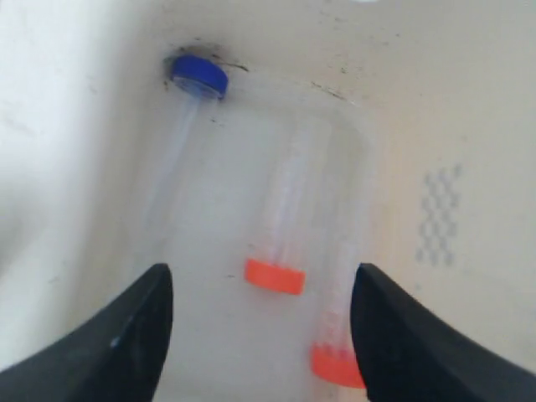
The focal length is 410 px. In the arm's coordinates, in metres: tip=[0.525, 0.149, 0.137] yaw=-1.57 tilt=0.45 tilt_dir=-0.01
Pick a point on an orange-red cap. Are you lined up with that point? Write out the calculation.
Orange-red cap: at (266, 275)
Going straight down, the gripper lands at: (259, 257)
Error right in the picture ≈ 0.005 m
Error up in the picture ≈ -0.011 m
Picture right, in the arm's axes = (cos(yaw), sin(yaw)) = (cos(-1.57), sin(-1.57)) = (0.001, -1.000)
Picture up, in the arm's axes = (-sin(yaw), cos(yaw)) = (1.000, 0.001)
Move = error right × picture right + error up × picture up = 0.005 × (0.001, -1.000) + (-0.011) × (1.000, 0.001) = (-0.011, -0.005) m
Goal = tip + move = (0.525, 0.149) + (-0.011, -0.005) = (0.514, 0.144) m
Length of the move = √((-0.011)² + (-0.005)²) = 0.012 m
Lined up (within 0.02 m)? 0.012 < 0.02, so yes
